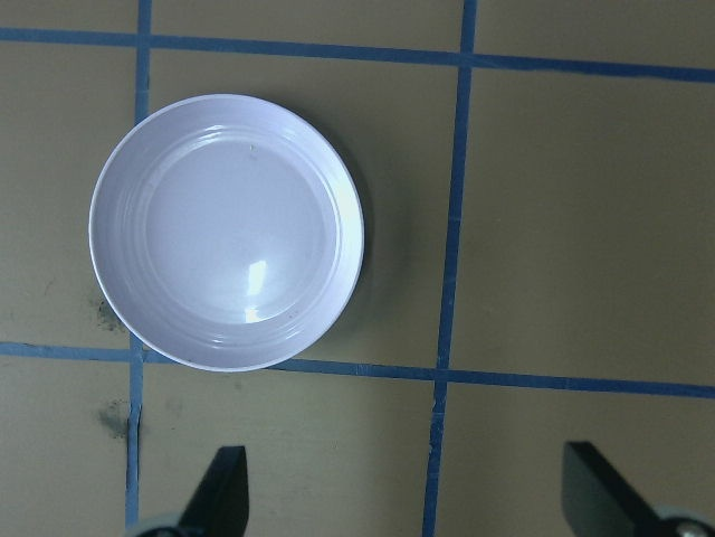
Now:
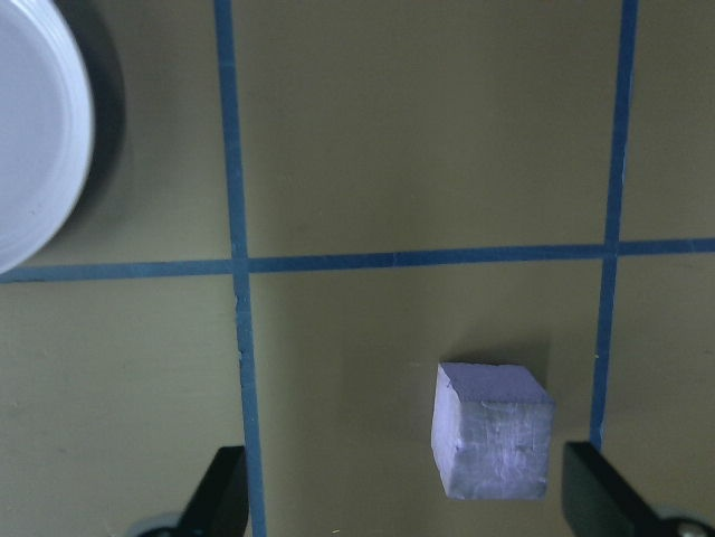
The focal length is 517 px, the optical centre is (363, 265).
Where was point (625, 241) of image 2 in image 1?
out of view
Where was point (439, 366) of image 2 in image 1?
hidden
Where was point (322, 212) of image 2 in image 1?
[513, 339]
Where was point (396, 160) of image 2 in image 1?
[577, 304]
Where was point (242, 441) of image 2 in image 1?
[421, 522]
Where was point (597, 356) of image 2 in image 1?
out of view
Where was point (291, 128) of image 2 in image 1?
[498, 272]
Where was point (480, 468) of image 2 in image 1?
out of view
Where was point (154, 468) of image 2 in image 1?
out of view
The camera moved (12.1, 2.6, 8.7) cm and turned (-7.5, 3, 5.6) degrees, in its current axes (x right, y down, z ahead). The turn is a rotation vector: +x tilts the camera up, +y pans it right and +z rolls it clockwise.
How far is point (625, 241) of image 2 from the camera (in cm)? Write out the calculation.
In image 1: out of view, so can't triangulate
Estimated depth ~ 33.7 cm
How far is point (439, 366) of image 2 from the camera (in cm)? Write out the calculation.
In image 1: hidden, so can't triangulate
Estimated depth ~ 33.9 cm
